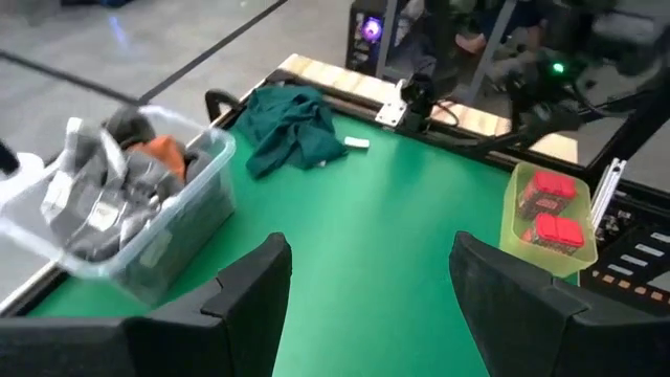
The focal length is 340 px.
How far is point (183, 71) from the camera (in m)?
2.379
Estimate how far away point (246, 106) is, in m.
0.755
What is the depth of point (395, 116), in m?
0.774
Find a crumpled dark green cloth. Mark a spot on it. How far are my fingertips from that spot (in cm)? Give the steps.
Where the fingertips would meet: pixel (369, 251), depth: about 11.0 cm
Crumpled dark green cloth: pixel (293, 125), depth: about 70.3 cm
Ahead = object depth - fingertip depth = 70.3 - 11.0 = 59.3 cm
Right of the fingertips: about -10.3 cm
Down from the fingertips: about -15.7 cm
Distance = sqrt(ahead^2 + right^2 + down^2) = sqrt(59.3^2 + (-10.3)^2 + (-15.7)^2) = 62.2 cm
